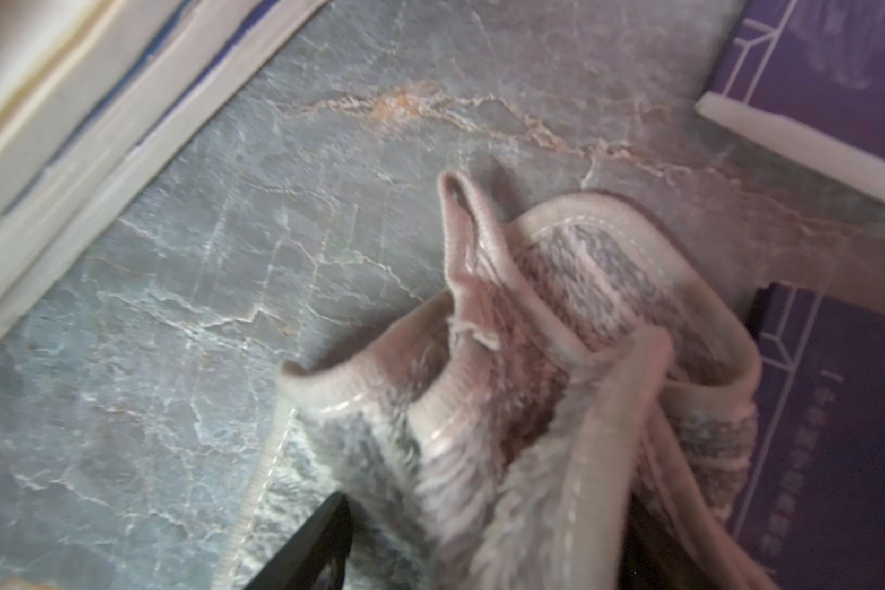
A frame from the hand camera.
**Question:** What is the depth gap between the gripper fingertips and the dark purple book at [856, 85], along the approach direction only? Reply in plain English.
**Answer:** 1.8 inches along the approach axis.

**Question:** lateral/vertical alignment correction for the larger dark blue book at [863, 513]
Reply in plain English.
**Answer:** 3.8 inches to the right and 0.3 inches up, then it's aligned.

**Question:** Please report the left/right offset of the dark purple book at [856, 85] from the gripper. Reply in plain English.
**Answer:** Probably 3.9 inches to the right.

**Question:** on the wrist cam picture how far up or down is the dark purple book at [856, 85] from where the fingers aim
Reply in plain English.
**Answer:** About 3.8 inches up.

